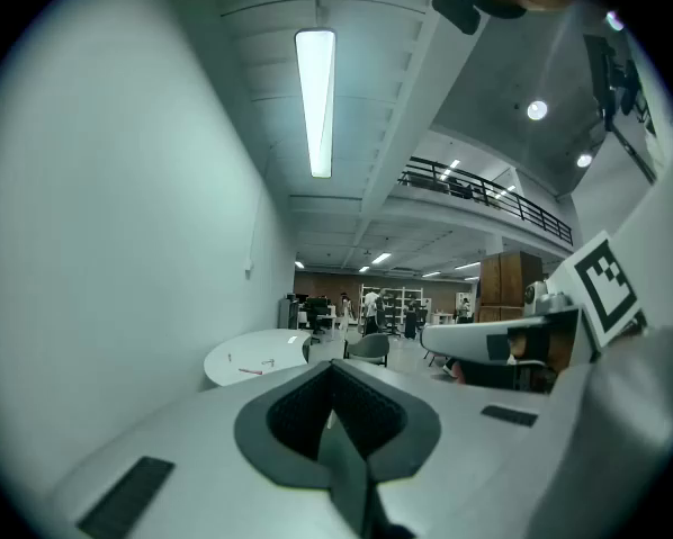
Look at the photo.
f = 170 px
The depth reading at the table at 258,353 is 0.91 metres.
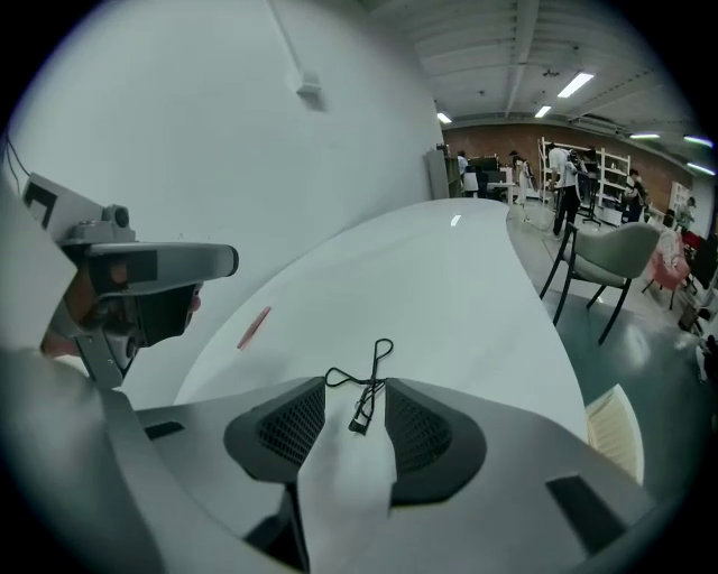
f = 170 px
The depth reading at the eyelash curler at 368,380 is 0.16 metres.
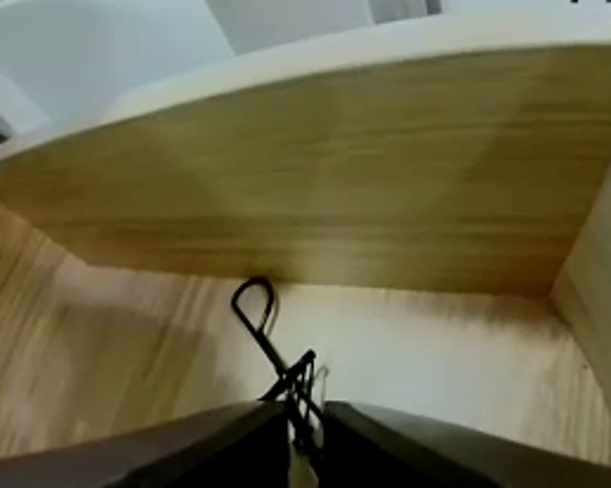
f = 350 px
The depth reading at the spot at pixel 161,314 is 0.17 metres.
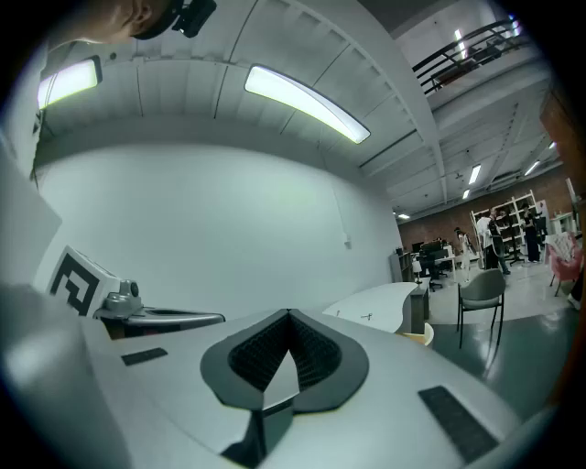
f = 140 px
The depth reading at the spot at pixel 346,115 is 0.86 metres.
